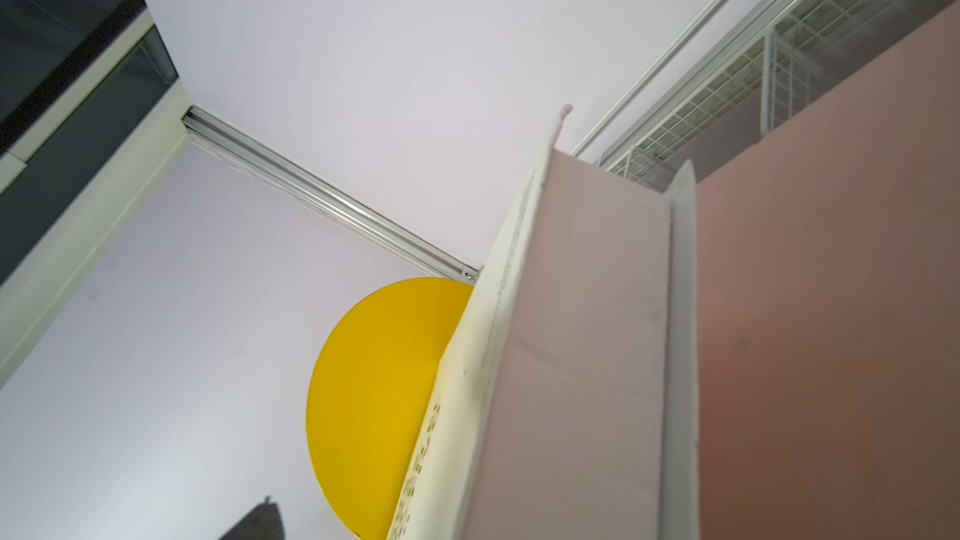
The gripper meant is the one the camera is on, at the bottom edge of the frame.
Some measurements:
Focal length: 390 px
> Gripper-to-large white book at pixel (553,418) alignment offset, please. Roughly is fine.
Right: 2 centimeters, up: 4 centimeters
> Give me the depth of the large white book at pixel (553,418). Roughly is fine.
~7 centimeters
